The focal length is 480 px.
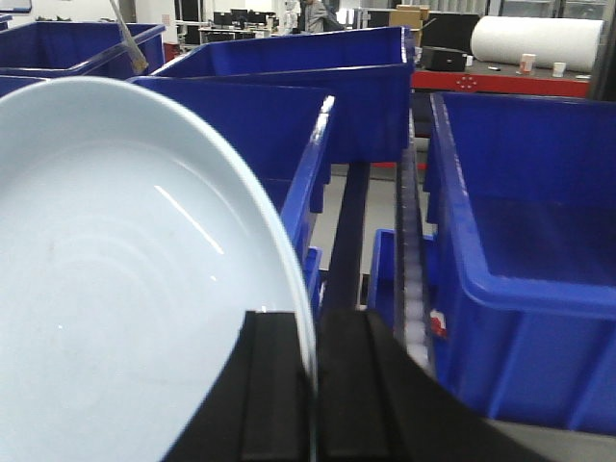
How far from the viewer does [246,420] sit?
7.8cm

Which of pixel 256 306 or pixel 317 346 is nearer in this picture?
pixel 317 346

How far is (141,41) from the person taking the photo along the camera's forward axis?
1.109 m

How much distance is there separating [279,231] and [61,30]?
137.4cm

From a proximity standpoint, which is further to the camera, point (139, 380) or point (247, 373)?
point (139, 380)

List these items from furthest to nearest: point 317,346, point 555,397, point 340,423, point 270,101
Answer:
point 270,101, point 555,397, point 317,346, point 340,423

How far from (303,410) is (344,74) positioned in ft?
2.467

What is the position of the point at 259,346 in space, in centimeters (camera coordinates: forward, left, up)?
(9.9, 1.0, -2.7)

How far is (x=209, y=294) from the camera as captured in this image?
0.153 meters

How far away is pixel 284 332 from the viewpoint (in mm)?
104

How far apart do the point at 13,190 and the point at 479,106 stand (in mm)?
710

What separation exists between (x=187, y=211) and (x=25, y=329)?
7.6 cm

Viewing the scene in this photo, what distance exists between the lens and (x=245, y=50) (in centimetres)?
111.4

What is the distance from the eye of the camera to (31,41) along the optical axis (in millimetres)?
1221

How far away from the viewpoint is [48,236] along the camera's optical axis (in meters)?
0.175

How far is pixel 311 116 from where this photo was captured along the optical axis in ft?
2.610

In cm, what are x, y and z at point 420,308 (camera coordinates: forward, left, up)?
(58.6, -13.8, -11.5)

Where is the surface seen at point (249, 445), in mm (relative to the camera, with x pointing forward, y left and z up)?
(73, 9, -35)

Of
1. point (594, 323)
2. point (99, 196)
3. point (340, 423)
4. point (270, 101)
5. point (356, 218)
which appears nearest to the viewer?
point (340, 423)

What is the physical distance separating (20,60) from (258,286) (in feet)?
4.285

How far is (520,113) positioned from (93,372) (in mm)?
740

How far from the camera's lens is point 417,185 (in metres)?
0.850

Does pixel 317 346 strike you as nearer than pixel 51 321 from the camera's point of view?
Yes
